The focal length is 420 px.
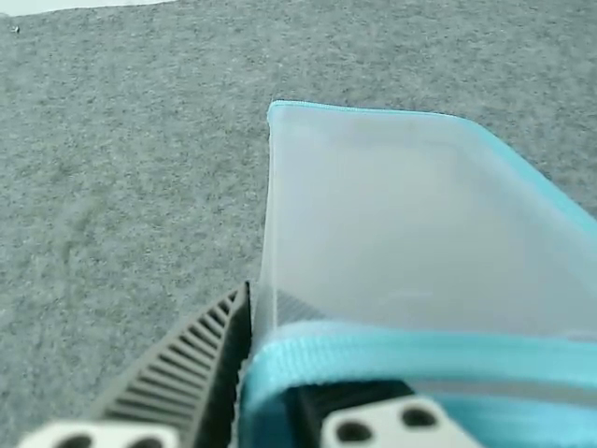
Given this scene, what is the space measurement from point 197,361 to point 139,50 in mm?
267

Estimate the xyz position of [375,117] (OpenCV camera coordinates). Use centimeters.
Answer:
(4.4, -6.2, 24.5)

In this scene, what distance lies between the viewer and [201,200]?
0.229 metres

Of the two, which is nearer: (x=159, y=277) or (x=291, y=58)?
(x=159, y=277)

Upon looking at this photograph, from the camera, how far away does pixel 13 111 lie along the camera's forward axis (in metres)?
0.277

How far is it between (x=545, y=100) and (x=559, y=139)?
0.029 meters

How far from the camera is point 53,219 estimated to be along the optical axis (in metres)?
0.232

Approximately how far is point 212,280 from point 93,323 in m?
0.059

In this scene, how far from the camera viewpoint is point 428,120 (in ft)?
0.783

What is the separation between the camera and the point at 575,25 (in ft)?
0.897

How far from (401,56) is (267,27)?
9.6 centimetres

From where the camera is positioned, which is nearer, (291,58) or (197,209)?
(197,209)

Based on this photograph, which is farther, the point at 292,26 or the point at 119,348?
the point at 292,26

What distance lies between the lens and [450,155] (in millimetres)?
232

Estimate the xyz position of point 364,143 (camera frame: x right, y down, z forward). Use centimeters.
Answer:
(3.7, -4.5, 23.4)

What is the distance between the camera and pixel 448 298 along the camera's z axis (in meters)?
0.190

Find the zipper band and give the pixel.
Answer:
(419, 354)

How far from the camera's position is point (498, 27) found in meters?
0.279
